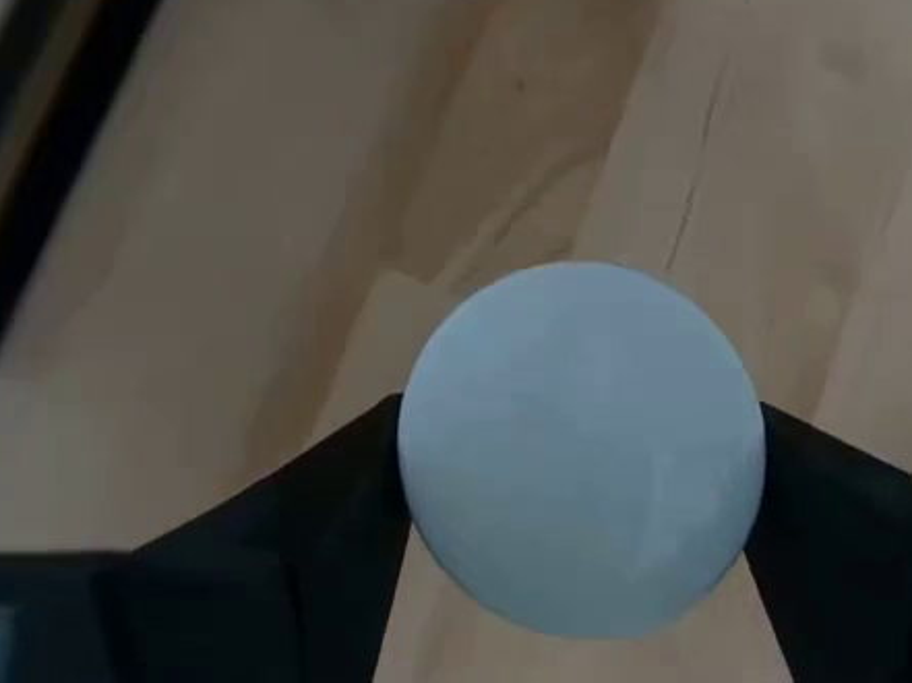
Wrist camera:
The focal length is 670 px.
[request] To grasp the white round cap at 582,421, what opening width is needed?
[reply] 4.8 centimetres.
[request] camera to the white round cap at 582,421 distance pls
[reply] 8.6 centimetres.
